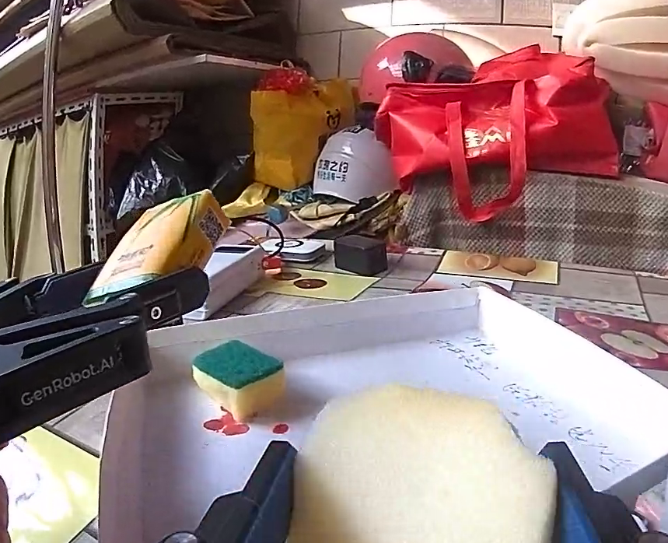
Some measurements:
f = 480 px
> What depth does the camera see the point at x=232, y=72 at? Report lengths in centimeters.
101.2 cm
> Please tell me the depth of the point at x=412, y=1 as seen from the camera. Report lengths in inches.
41.4 in
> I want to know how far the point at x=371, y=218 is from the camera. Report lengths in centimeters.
92.1 cm
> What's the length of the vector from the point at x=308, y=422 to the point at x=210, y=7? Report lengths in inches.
40.7 in
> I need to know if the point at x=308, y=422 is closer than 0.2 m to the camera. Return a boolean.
False
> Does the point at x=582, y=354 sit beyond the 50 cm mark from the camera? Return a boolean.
False
